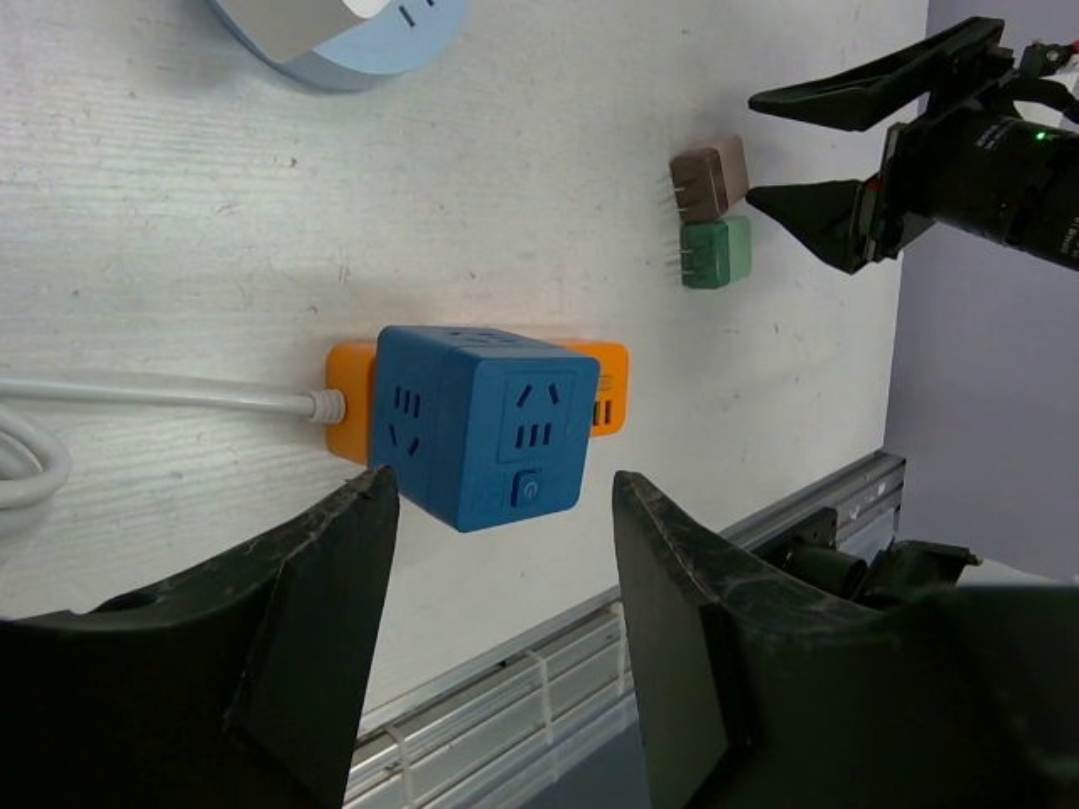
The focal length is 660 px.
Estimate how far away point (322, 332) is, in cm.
26.8
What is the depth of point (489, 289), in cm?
32.3
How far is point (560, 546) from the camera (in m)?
0.39
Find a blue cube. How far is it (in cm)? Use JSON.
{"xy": [486, 425], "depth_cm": 21.2}
